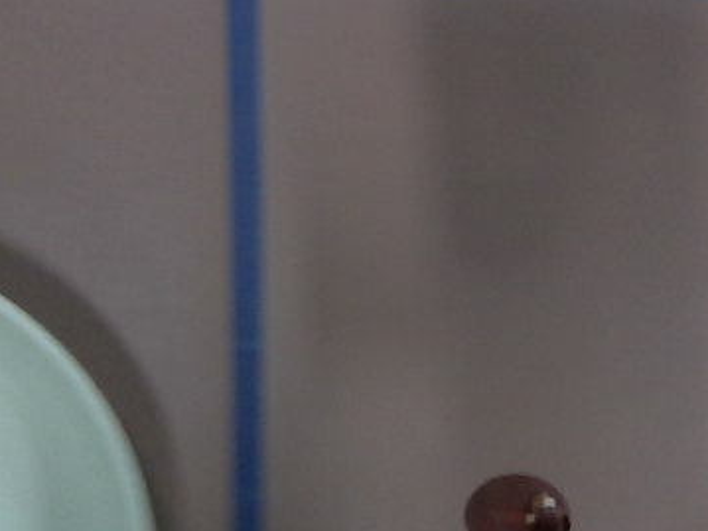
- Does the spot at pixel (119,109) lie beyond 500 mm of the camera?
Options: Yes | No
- No
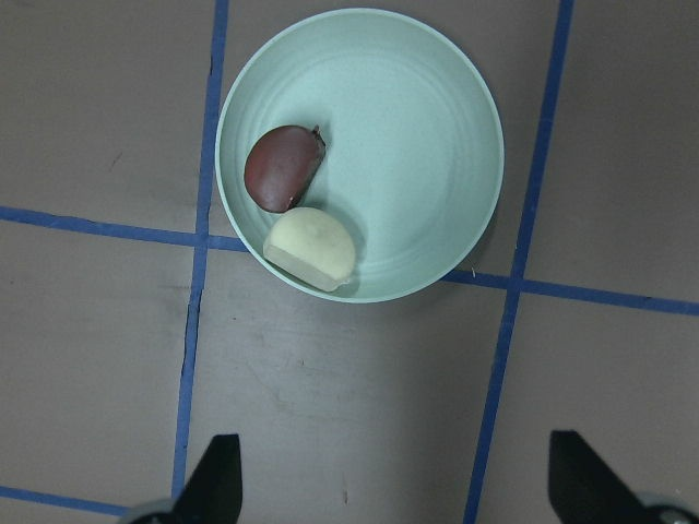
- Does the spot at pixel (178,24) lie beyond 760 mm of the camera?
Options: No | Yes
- No
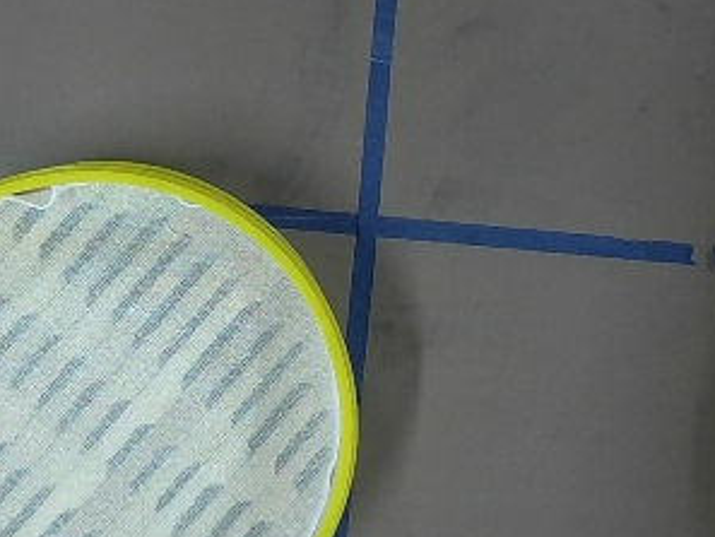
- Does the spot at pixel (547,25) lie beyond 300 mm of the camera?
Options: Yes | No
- Yes
